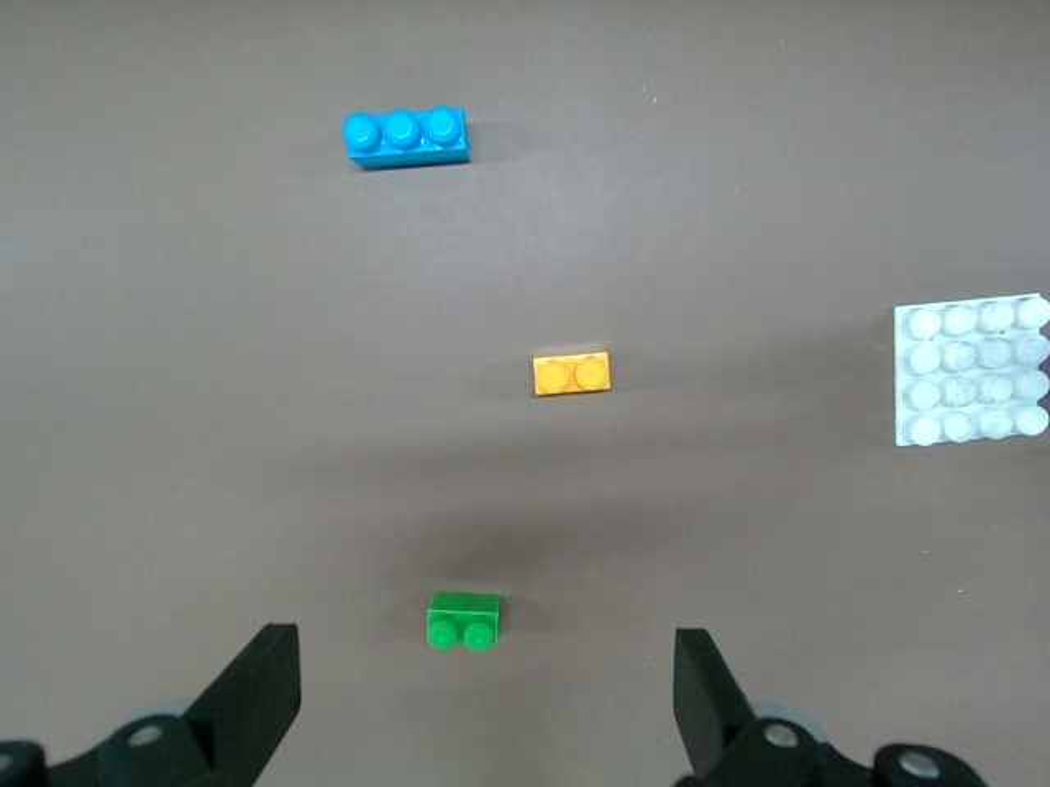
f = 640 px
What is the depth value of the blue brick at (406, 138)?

48.7 centimetres

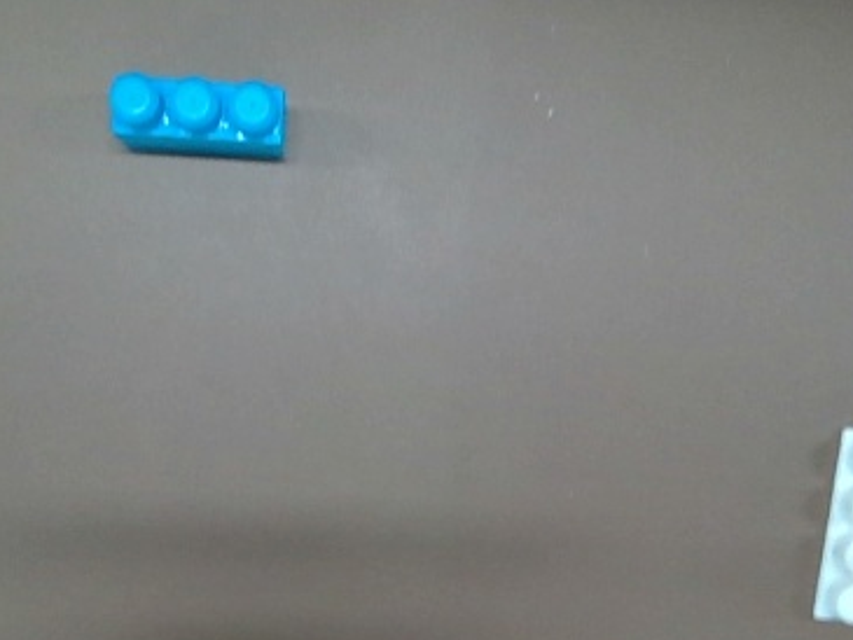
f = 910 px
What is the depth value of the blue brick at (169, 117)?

49.0 centimetres

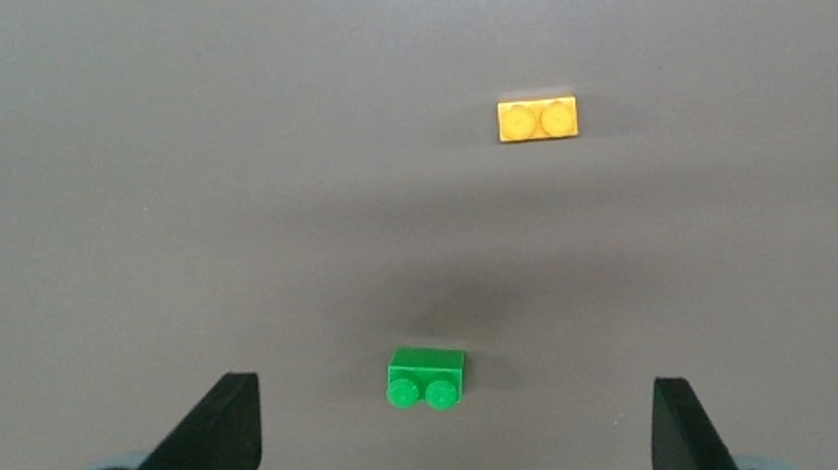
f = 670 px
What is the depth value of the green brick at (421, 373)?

55.9 centimetres

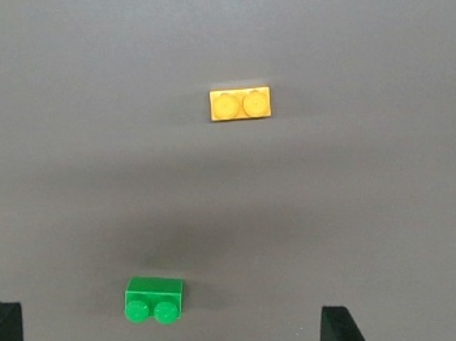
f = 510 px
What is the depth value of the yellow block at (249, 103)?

52.8 centimetres

